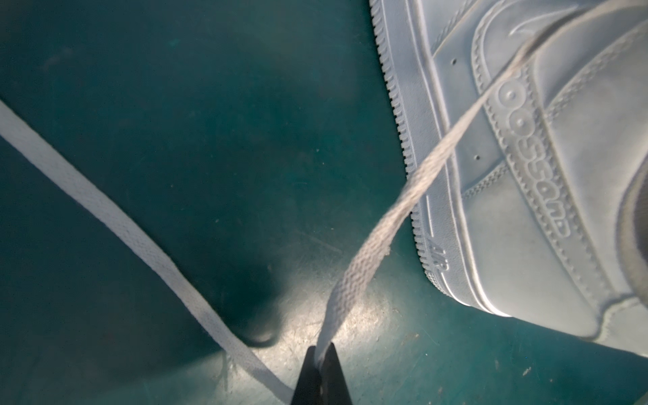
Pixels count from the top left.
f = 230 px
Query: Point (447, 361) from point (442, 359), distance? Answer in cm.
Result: 0.5cm.
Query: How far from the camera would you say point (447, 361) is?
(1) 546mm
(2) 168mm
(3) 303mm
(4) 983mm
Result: (2)
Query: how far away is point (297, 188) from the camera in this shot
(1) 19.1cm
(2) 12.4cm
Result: (2)
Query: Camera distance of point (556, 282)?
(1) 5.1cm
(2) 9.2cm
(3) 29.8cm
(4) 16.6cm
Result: (2)
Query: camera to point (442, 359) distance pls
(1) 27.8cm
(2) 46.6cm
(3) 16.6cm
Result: (3)
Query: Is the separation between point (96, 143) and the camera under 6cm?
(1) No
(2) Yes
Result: (1)
